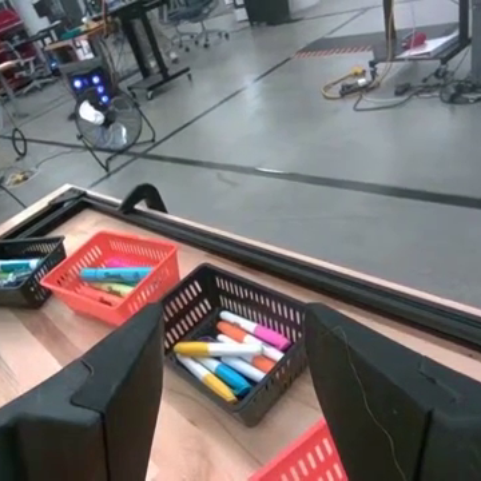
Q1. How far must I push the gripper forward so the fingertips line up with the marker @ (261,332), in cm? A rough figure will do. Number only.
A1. 26

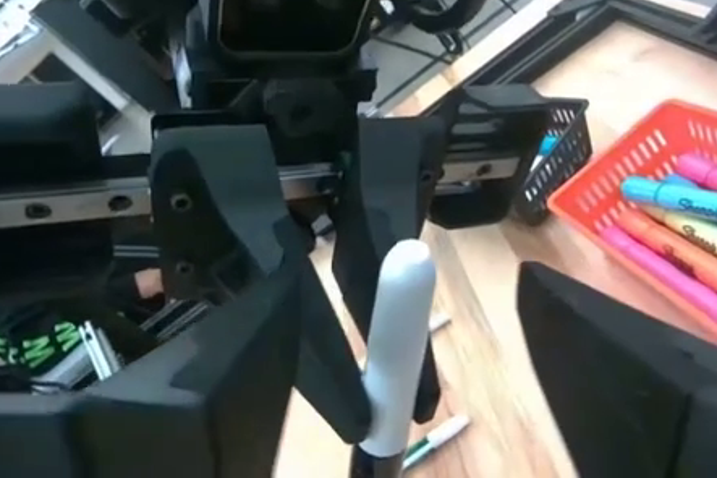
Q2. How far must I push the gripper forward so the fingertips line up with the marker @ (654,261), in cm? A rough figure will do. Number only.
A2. 19

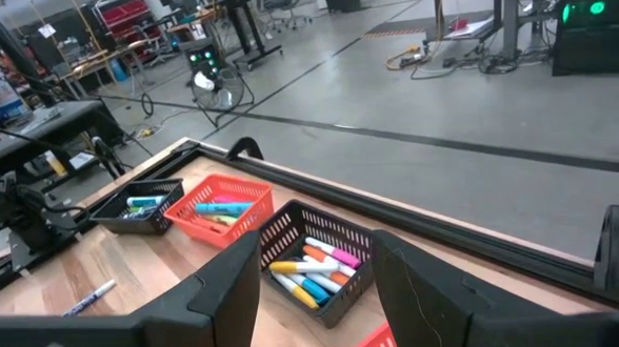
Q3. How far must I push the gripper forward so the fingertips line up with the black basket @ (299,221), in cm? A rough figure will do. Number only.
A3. 32

